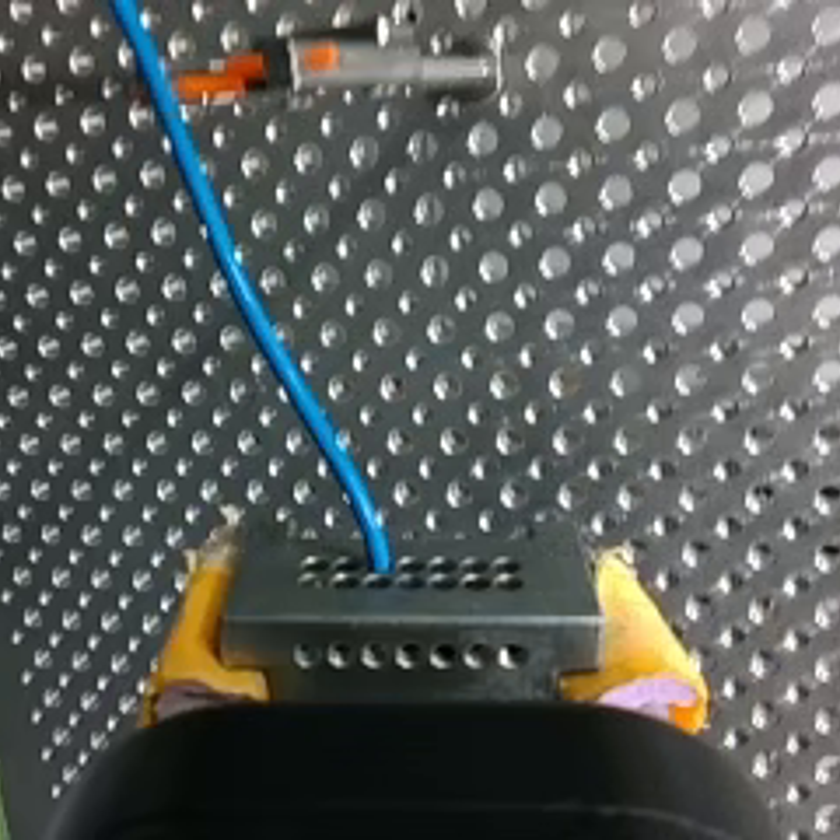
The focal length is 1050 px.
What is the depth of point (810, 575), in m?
0.340
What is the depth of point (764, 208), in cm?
30.9
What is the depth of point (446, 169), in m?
0.336
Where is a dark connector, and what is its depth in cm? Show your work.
Location: (411, 596)
Opposite edges: (222, 611), (600, 616)
Apparent size = sqrt((600 - 222)**2 + (616 - 611)**2) = 378 px
True size ~ 4.0 cm
Depth = focal length * true size / apparent size = 1050 * 4.0 / 378 = 11.1 cm
